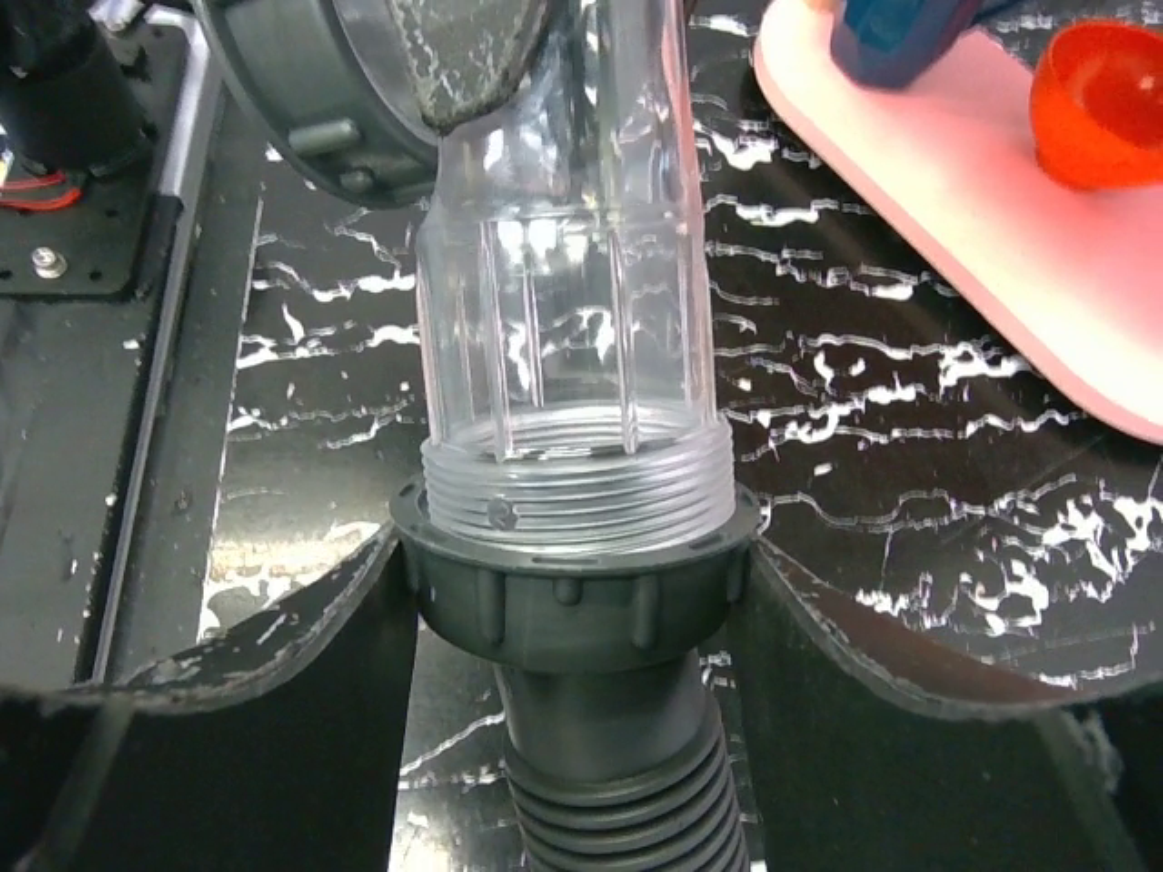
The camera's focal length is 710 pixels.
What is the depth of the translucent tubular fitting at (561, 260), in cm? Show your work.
Real span ≈ 7.3 cm
Edges: (543, 48), (586, 555)
Apparent span = √((586 − 543)² + (555 − 48)²) = 509 px
Distance from the camera = focal length × real span / apparent span = 710 × 7.3 / 509 = 10.2 cm
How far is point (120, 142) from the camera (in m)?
0.367
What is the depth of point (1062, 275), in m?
0.404
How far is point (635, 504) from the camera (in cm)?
10.8
